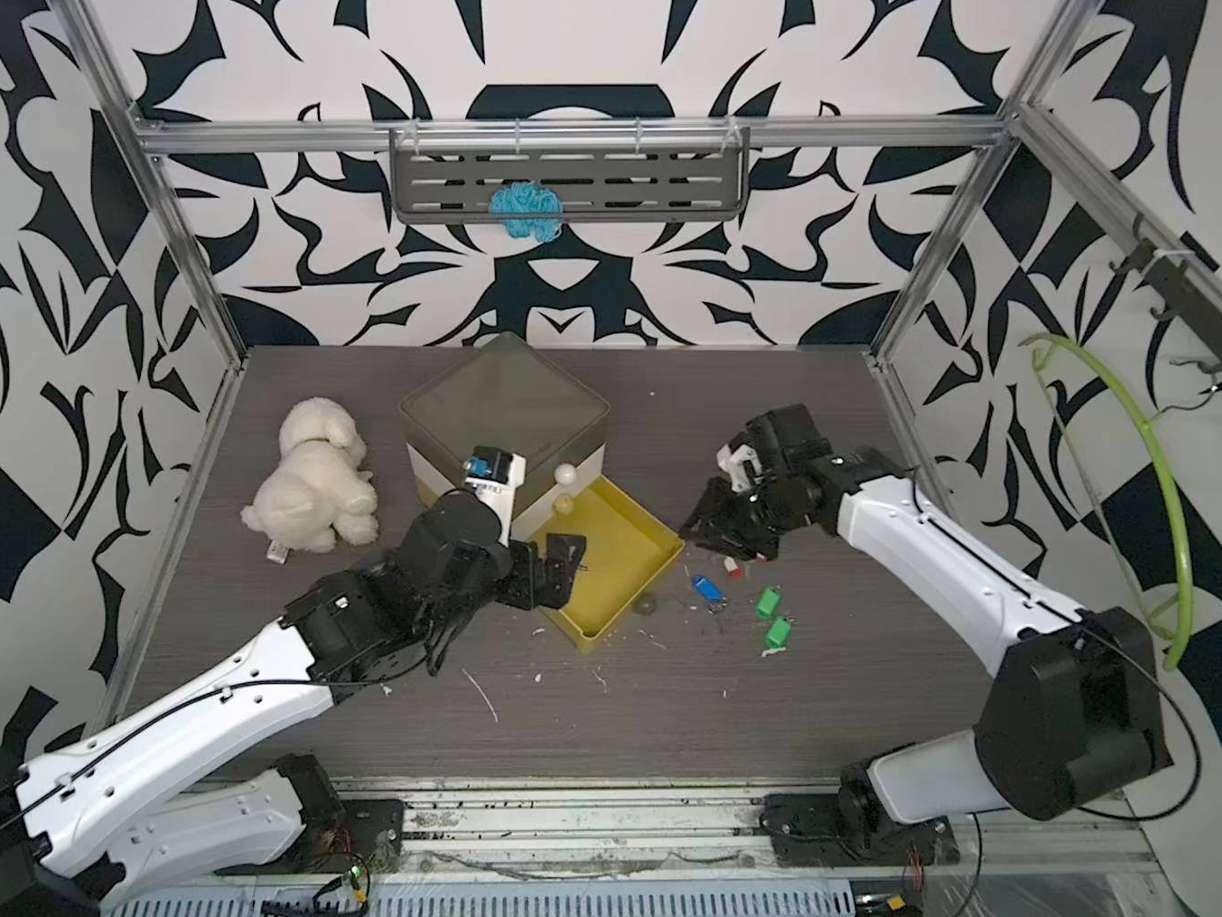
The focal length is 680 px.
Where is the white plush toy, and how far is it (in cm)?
(321, 483), 92.4 cm
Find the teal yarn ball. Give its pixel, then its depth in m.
(521, 196), 0.927 m
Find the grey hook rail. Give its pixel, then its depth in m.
(1181, 295), 0.663 m
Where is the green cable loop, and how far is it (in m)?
(1179, 632), 0.652 m
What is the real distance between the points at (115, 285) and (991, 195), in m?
1.247
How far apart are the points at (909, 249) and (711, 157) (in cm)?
39.3
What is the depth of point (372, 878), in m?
0.713
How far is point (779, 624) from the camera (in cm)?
91.1
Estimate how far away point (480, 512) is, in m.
0.549
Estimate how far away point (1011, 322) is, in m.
0.962
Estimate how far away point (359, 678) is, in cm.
48.9
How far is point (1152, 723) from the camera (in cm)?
44.6
